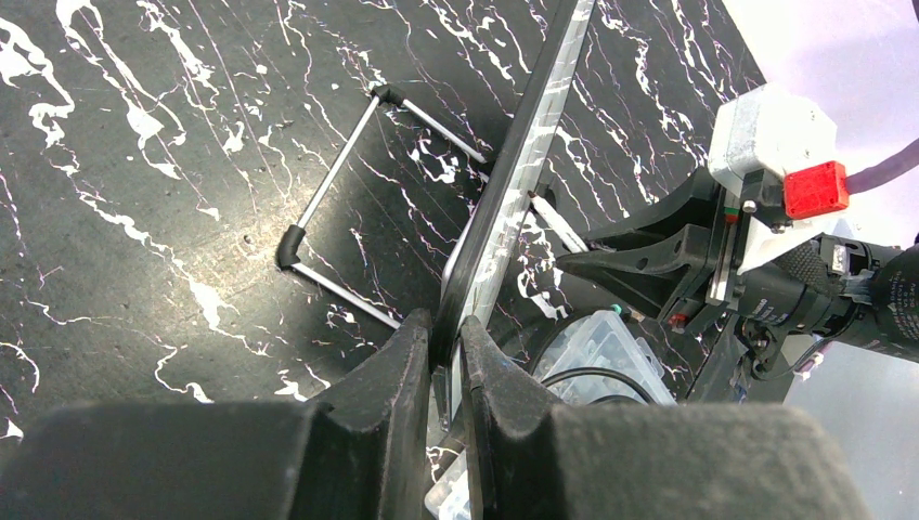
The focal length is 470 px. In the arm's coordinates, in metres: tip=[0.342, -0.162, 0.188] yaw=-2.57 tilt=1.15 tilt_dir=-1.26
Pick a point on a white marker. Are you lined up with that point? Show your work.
White marker: at (559, 226)
Spot straight below the gripper: (312, 340)
Error right in the image: about 0.147 m
Error up in the image: about 0.078 m
Image right, in the arm's axes = (cos(yaw), sin(yaw)) = (cos(-2.57), sin(-2.57)) = (-0.841, -0.541)
Image up, in the arm's axes = (-sin(yaw), cos(yaw)) = (0.541, -0.841)
Move = error right * image right + error up * image up = 0.147 * (-0.841, -0.541) + 0.078 * (0.541, -0.841) = (-0.081, -0.145) m
Goal = tip + move = (0.342, -0.162) + (-0.081, -0.145) = (0.261, -0.307) m
Distance to move = sqrt((-0.081)^2 + (-0.145)^2) = 0.166 m
Lined up (within 0.02 m)? 0.166 >= 0.02, so no
